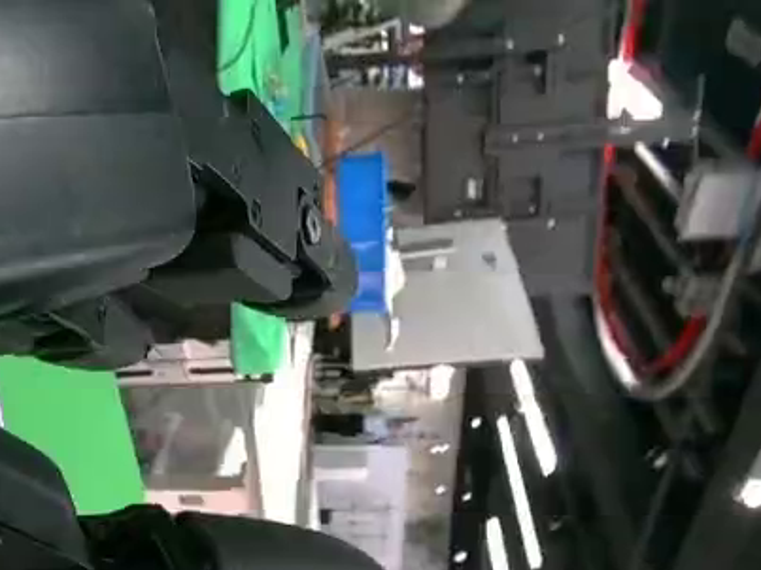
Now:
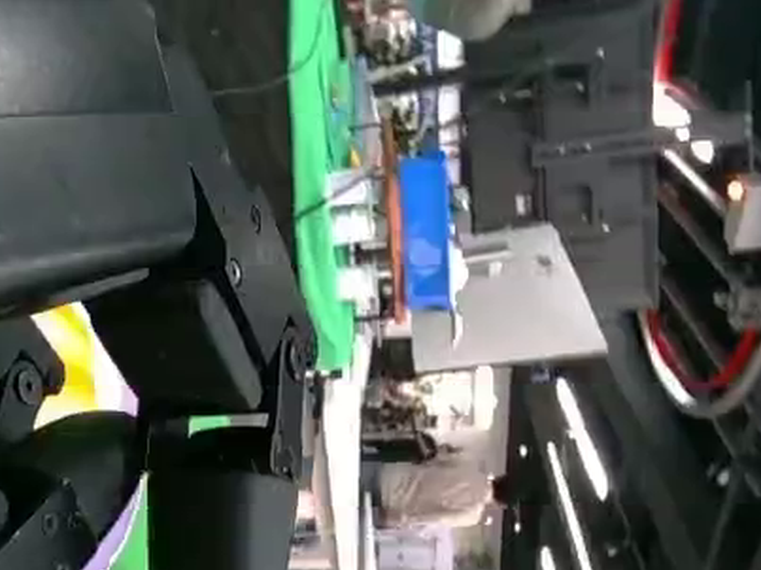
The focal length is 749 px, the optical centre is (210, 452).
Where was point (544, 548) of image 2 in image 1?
[492, 518]
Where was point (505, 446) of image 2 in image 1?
[459, 417]
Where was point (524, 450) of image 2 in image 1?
[476, 422]
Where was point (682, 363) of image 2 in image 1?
[630, 345]
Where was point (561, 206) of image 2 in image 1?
[510, 196]
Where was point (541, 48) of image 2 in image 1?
[503, 27]
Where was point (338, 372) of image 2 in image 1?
[270, 376]
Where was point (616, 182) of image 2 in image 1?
[566, 173]
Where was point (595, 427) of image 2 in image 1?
[546, 403]
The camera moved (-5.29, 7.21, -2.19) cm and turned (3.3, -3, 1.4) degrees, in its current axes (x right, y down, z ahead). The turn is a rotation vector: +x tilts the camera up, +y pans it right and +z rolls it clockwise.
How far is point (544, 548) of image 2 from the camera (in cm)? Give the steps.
Same point in image 1: (492, 518)
Lens distortion: small
Corrected for the turn = (492, 518) rotated by (-3.3, 3, -1.4) degrees = (542, 556)
Shift in y = 556 - 548 = 8 px, too small to triangulate
Estimated depth ≈ 574.0 cm
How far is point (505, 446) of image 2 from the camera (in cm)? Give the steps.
Same point in image 1: (459, 417)
Lens distortion: small
Corrected for the turn = (459, 417) rotated by (-3.3, 3, -1.4) degrees = (503, 453)
Shift in y = 453 - 446 = 7 px, too small to triangulate
Estimated depth ≈ 573.1 cm
